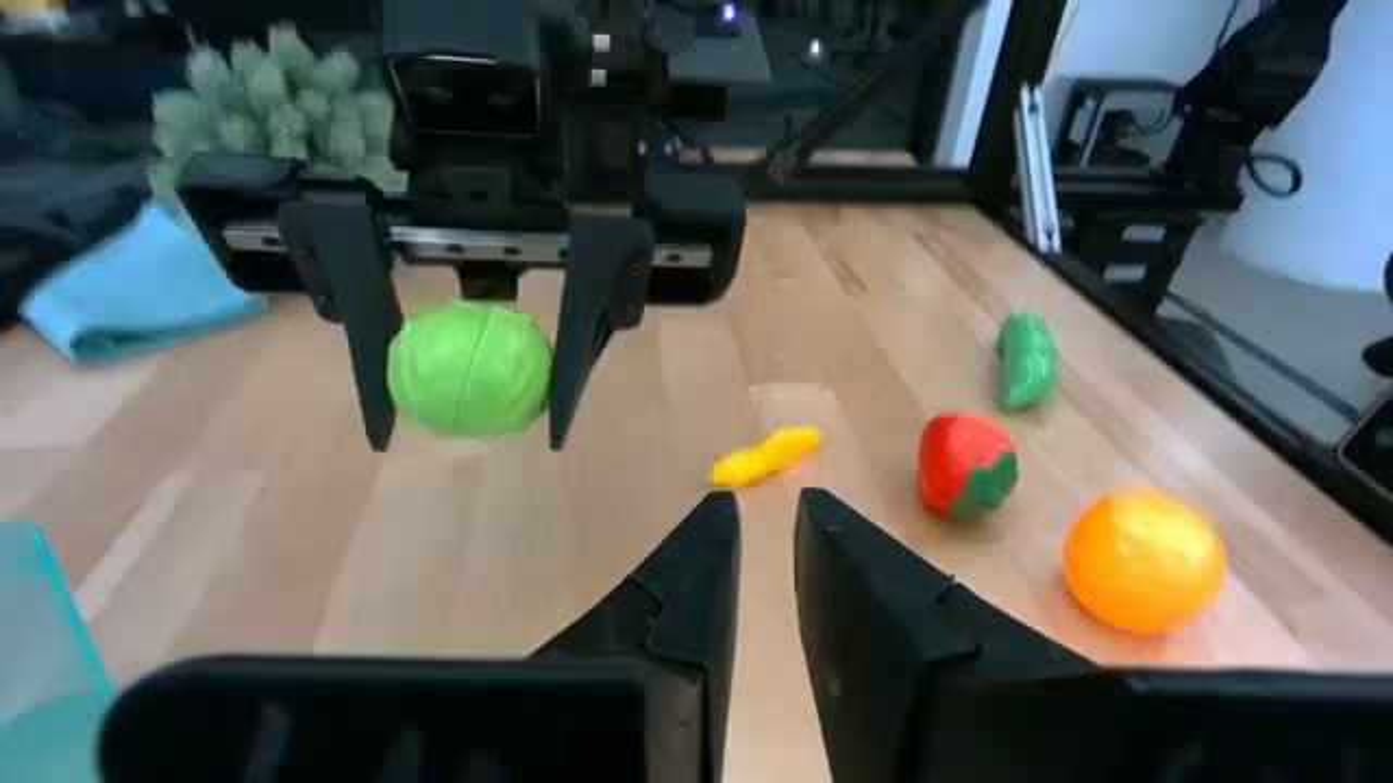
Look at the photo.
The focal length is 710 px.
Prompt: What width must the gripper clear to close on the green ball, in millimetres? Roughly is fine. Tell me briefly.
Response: Something like 48 mm.

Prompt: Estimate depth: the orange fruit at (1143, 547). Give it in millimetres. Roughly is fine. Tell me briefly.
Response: Somewhere near 258 mm.

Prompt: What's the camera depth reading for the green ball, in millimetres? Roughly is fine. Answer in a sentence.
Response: That's 213 mm.

